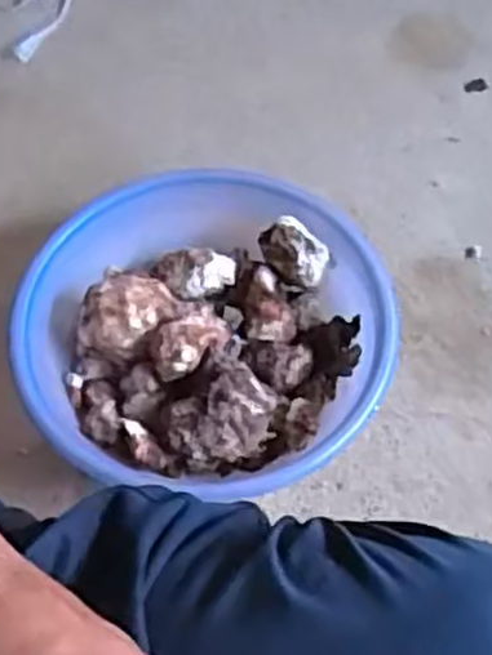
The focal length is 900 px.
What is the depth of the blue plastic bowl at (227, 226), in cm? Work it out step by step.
Edges: (7, 334), (401, 334)
Real size: about 34.4 cm
Size in pixels = 401 - 7 = 394 px
Distance = focal length * real size / size in pixels = 900 * 34.4 / 394 = 78.6 cm
